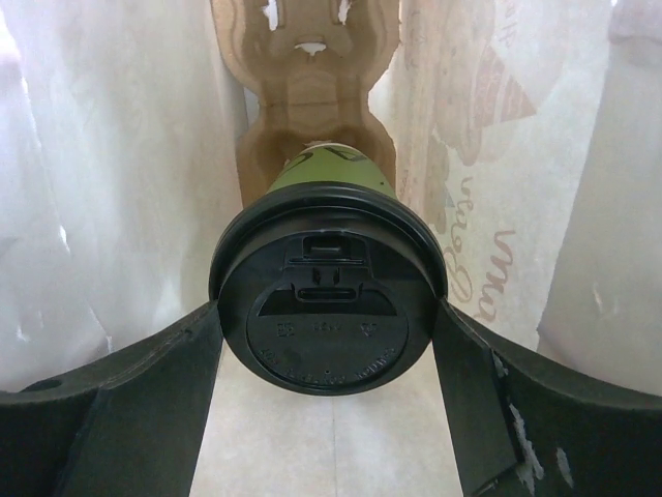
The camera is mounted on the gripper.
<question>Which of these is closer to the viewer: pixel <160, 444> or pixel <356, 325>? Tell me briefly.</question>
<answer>For pixel <160, 444> versus pixel <356, 325>, closer to the camera is pixel <160, 444>.</answer>
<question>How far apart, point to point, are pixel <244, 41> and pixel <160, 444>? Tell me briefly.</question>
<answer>The direct distance between pixel <244, 41> and pixel <160, 444> works out to 195 mm.</answer>
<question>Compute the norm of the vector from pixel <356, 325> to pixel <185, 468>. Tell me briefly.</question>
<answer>The direct distance between pixel <356, 325> and pixel <185, 468> works out to 68 mm.</answer>
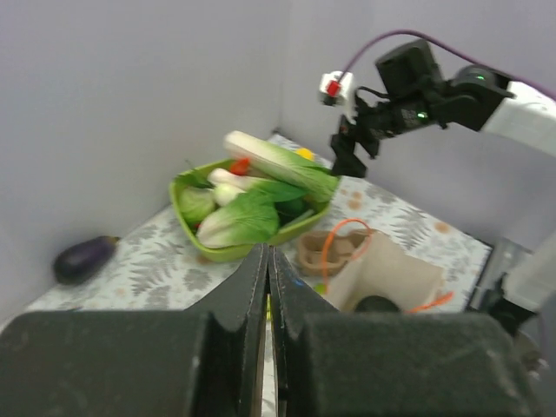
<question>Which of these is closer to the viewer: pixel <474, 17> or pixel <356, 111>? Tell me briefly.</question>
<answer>For pixel <474, 17> versus pixel <356, 111>, closer to the camera is pixel <356, 111>.</answer>
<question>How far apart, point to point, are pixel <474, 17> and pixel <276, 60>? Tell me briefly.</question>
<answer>The direct distance between pixel <474, 17> and pixel <276, 60> works out to 498 mm.</answer>
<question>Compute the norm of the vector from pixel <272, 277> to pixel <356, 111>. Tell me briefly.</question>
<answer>The direct distance between pixel <272, 277> and pixel <356, 111> works out to 500 mm.</answer>
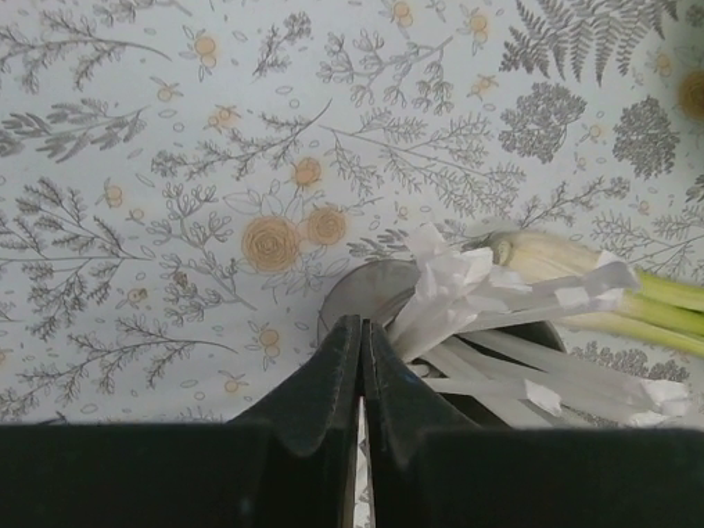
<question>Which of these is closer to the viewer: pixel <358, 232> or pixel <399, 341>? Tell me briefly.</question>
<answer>For pixel <358, 232> versus pixel <399, 341>, closer to the camera is pixel <399, 341>.</answer>
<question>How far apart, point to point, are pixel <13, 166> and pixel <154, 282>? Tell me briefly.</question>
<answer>The direct distance between pixel <13, 166> and pixel <154, 282> works out to 114 mm.</answer>
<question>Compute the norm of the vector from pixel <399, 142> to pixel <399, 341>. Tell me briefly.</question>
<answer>The direct distance between pixel <399, 142> and pixel <399, 341> works out to 207 mm.</answer>
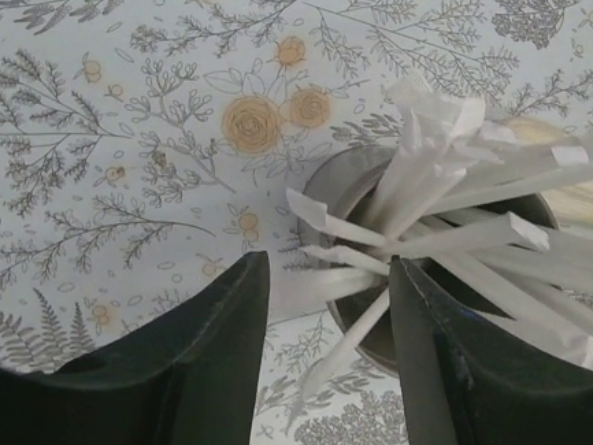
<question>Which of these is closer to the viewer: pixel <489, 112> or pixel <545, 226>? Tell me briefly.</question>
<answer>For pixel <489, 112> versus pixel <545, 226>, closer to the camera is pixel <545, 226>.</answer>
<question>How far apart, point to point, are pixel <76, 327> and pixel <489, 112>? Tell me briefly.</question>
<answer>The direct distance between pixel <76, 327> and pixel <489, 112> works out to 324 mm.</answer>
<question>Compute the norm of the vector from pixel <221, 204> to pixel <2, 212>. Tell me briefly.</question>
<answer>The direct distance between pixel <221, 204> and pixel <2, 212> works out to 141 mm.</answer>
